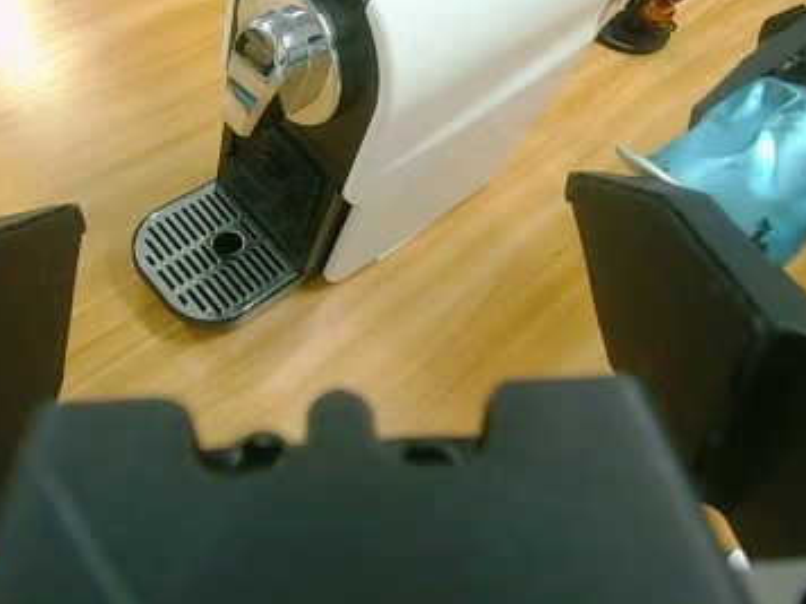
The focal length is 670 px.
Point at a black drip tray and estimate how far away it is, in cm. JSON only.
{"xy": [204, 256], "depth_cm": 39.3}
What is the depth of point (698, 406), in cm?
8.5
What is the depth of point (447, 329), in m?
0.437
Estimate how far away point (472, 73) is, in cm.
30.3
